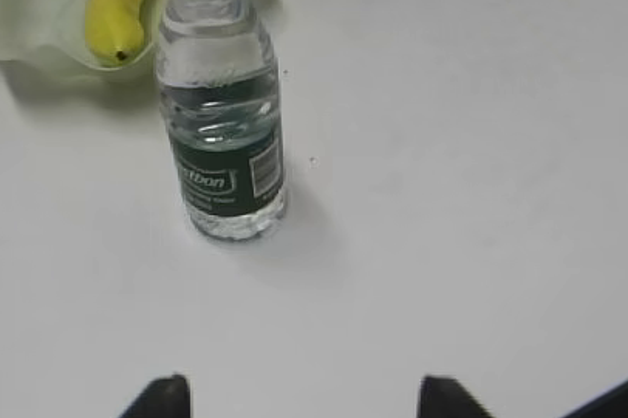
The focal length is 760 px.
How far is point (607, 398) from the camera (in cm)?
35.7
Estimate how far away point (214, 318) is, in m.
0.393
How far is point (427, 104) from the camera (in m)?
0.477
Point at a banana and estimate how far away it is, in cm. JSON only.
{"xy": [113, 27], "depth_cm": 44.8}
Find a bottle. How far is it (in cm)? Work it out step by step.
Position in the image: (215, 61)
Opposite edges: (159, 86), (276, 72)
Apparent size = √((276 - 159)² + (86 - 72)²) = 118 px
Actual size ≈ 5.3 cm
Depth = focal length × actual size / apparent size = 760 × 5.3 / 118 = 34.1 cm
